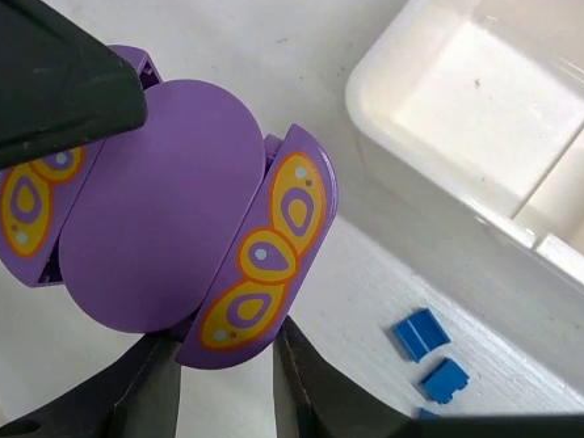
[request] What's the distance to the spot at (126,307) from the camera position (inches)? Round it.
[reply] Looks like 5 inches.
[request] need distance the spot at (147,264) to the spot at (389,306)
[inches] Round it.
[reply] Around 5 inches, point to point.
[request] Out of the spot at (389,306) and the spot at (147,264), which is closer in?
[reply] the spot at (147,264)
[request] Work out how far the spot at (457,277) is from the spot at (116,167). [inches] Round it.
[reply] roughly 6 inches
